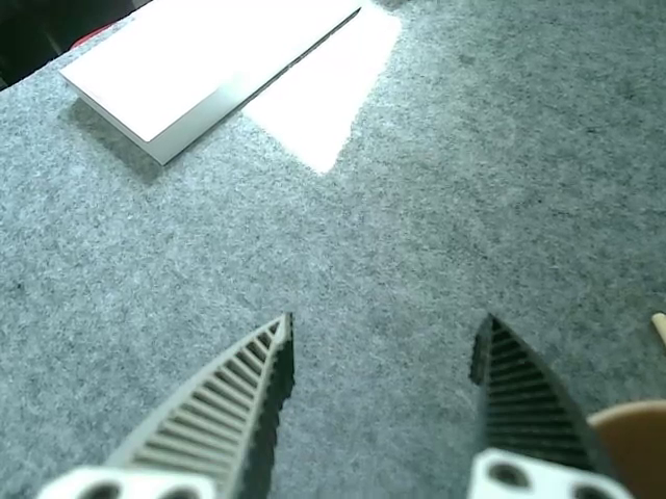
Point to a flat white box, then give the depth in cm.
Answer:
[208,69], 29.2 cm

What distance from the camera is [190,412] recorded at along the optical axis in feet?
0.304

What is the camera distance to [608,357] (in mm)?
203

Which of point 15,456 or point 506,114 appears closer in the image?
point 15,456

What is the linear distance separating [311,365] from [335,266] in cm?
5.2

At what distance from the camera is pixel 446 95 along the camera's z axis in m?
0.287

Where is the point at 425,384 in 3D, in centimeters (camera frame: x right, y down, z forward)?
(4.1, 5.9, 20.6)

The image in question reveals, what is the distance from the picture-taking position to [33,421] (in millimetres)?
217

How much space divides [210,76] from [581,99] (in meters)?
0.221

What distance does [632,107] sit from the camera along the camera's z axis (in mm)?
267

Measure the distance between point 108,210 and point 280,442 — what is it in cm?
16.7

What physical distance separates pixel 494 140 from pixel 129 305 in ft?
0.712

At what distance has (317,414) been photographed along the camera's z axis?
20.5 cm

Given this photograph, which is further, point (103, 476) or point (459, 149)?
point (459, 149)

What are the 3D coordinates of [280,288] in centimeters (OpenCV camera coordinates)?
(-2.6, 1.9, 23.6)

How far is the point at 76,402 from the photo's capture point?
21.9cm

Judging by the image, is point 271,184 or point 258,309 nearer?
point 258,309

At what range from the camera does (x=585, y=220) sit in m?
0.235
